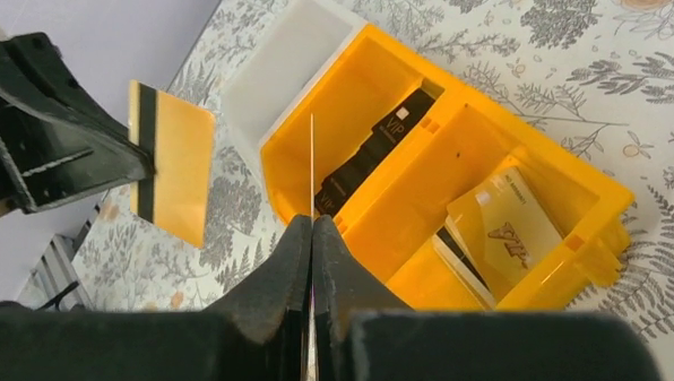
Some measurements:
- the point at [320, 105] depth: 0.40 meters
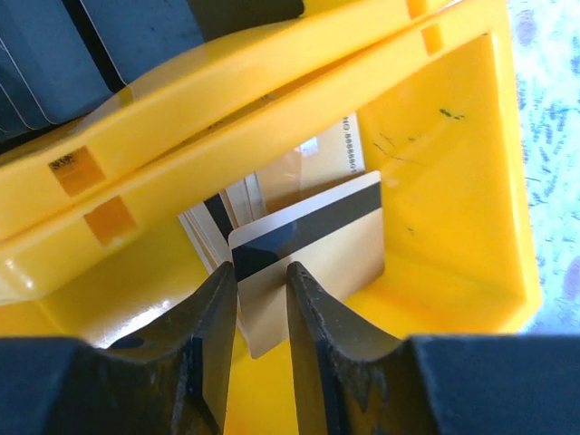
- the point at [21, 70] depth: 0.11 meters
